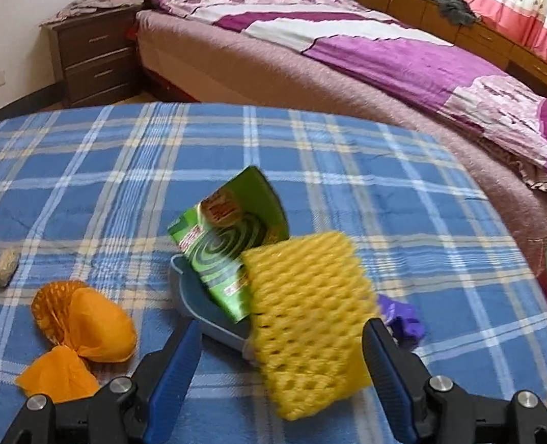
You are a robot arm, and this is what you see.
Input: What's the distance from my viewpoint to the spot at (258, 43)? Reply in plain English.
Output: The spot at (258, 43) sits 0.883 metres from the camera.
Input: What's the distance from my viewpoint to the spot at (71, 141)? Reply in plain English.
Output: The spot at (71, 141) sits 0.244 metres from the camera.
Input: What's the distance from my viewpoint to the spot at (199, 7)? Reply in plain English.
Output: The spot at (199, 7) sits 1.143 metres from the camera.
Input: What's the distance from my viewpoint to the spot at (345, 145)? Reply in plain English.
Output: The spot at (345, 145) sits 0.292 metres from the camera.
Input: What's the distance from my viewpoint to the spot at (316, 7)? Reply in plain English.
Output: The spot at (316, 7) sits 1.459 metres from the camera.
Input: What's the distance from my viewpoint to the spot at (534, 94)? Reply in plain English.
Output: The spot at (534, 94) sits 1.226 metres from the camera.
